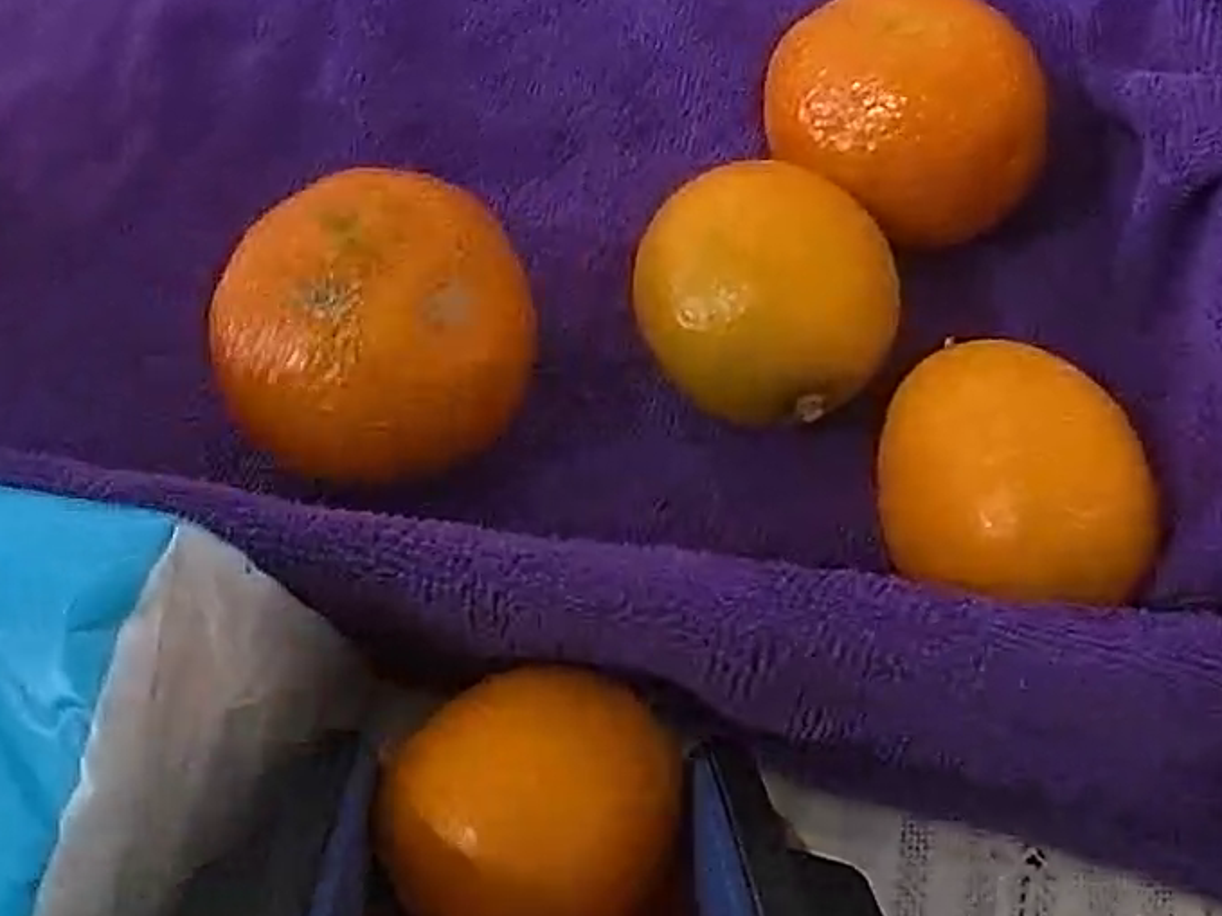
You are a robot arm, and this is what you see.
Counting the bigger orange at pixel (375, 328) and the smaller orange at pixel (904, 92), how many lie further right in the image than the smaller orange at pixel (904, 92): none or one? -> None.
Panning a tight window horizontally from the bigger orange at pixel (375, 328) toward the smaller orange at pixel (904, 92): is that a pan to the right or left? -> Right.
